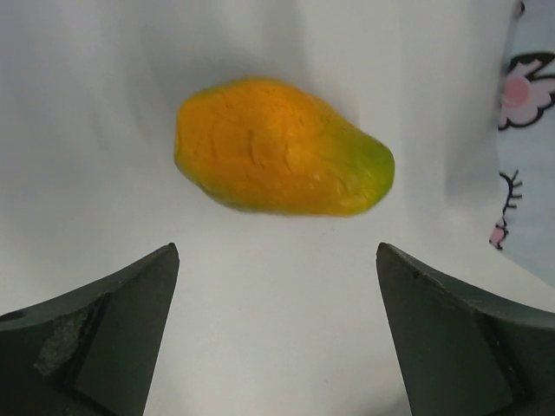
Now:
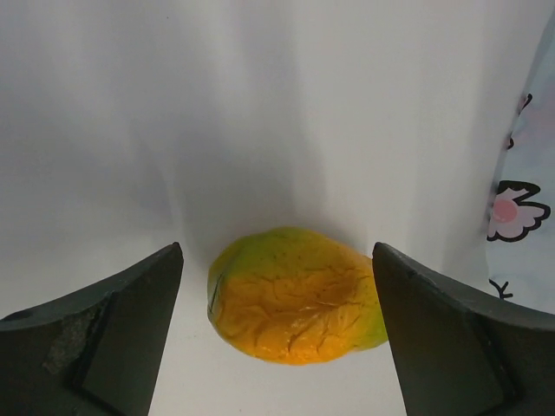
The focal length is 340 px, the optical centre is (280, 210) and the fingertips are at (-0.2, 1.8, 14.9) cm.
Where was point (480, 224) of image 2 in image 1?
[490, 115]
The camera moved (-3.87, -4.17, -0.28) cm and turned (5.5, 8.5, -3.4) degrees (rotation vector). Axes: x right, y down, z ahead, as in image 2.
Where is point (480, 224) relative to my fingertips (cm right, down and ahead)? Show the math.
Same point in image 1: (490, 115)
Lens distortion: small
With the camera's turn undone = (490, 115) rotated by (-5.5, -8.5, 3.4) degrees = (426, 165)
Disparity in y = 165 - 224 = -59 px
Pixels from centre = 165 - 210 = -45 px
Depth = (focal length * move down - pixels from centre * move ahead) / disparity = (340 * (-4.17) - (-45) * (-0.28)) / (-59) = (-1417.8 - 12.6) / (-59) = -1430.4 / (-59) = 24.2 cm
Right of the camera ~ 14.4 cm
Down from the camera ~ 1.0 cm
Offset = (right, down, depth) - fingertips = (14.4, 1.0, 24.2) - (-0.2, 1.8, 14.9) = (14.6, -0.8, 9.3) cm
Between the fingers? no
